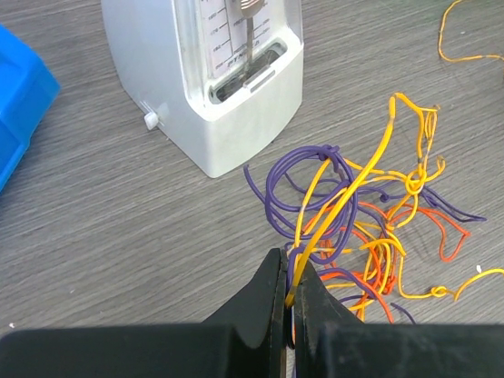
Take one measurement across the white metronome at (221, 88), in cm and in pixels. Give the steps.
Actual size ~ 11.9 cm
Endpoints: (124, 88), (301, 88)
Apparent size = 301 - 124 = 177 px
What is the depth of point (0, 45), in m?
0.200
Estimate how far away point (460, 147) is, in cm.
30.9
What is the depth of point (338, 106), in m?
0.300
